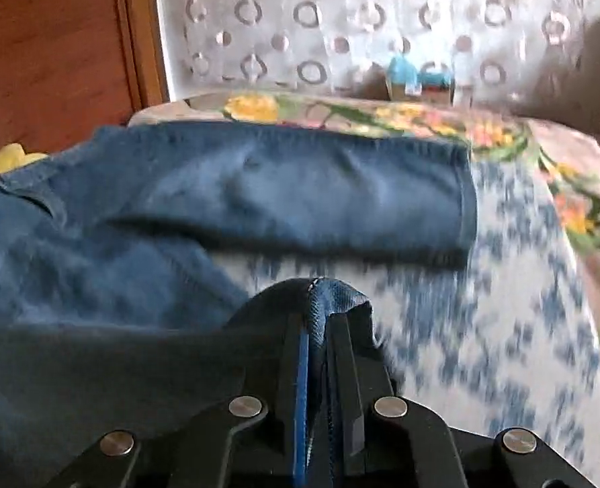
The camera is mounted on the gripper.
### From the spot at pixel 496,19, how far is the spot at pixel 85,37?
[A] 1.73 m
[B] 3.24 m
[A] 1.73 m

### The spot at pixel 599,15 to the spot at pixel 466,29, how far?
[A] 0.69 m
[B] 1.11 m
[A] 0.69 m

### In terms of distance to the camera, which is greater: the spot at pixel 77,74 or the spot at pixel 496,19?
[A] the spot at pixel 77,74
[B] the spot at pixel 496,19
[B] the spot at pixel 496,19

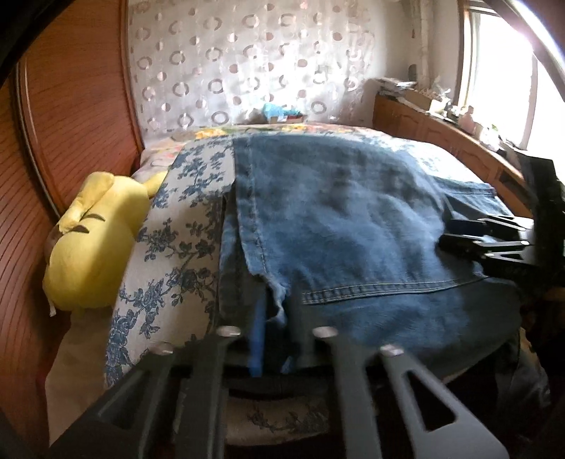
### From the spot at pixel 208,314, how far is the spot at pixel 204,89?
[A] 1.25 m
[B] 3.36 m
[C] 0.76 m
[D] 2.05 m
[D] 2.05 m

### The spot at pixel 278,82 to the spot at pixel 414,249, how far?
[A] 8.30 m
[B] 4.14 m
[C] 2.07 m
[C] 2.07 m

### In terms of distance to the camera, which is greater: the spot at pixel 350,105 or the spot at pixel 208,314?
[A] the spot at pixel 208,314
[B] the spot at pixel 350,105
[B] the spot at pixel 350,105

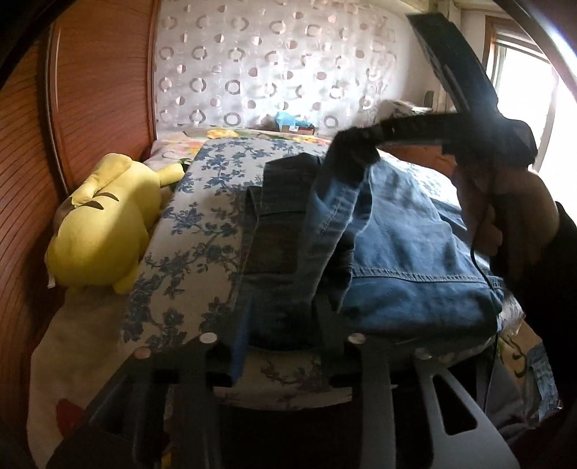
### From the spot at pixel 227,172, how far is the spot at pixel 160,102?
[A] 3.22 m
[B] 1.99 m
[B] 1.99 m

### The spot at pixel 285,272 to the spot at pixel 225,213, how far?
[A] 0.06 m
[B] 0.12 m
[B] 0.12 m

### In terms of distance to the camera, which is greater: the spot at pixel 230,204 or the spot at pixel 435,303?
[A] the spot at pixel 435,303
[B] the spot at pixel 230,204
[B] the spot at pixel 230,204

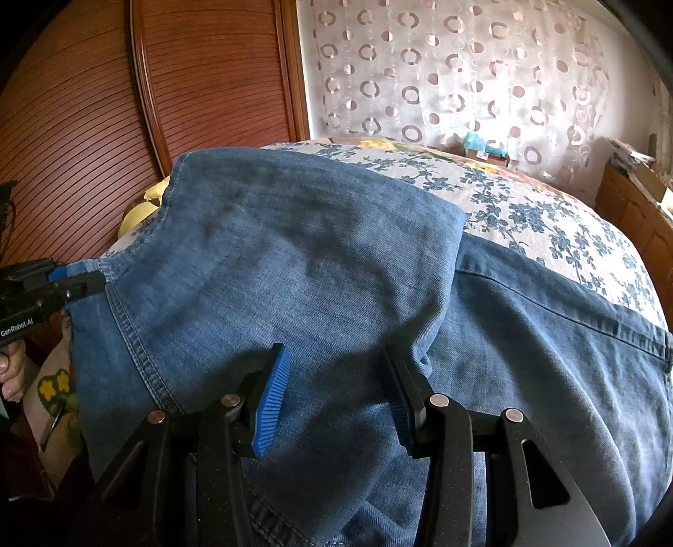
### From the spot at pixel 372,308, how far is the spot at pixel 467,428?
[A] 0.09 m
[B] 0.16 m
[A] 0.09 m

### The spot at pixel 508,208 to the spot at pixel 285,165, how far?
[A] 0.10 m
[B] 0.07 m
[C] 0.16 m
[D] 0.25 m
[D] 0.25 m

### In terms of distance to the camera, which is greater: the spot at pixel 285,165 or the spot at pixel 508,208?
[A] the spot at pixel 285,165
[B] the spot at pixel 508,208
[B] the spot at pixel 508,208

